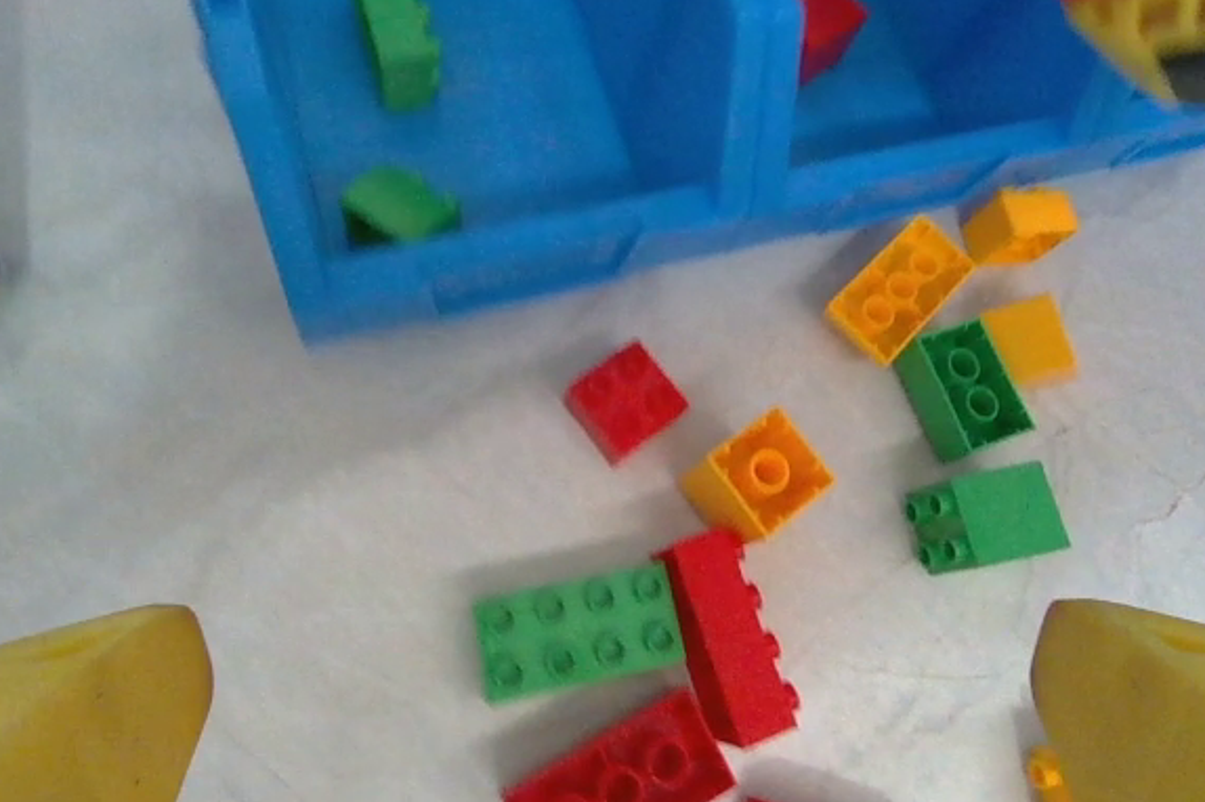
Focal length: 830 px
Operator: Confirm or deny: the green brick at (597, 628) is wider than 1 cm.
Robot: yes
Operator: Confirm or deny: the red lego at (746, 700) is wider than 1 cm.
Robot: yes
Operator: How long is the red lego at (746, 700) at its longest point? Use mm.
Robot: 63 mm
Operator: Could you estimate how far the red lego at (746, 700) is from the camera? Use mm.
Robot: 248 mm
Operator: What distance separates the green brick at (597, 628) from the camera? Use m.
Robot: 0.259 m
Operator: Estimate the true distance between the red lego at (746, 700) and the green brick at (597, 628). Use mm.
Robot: 50 mm
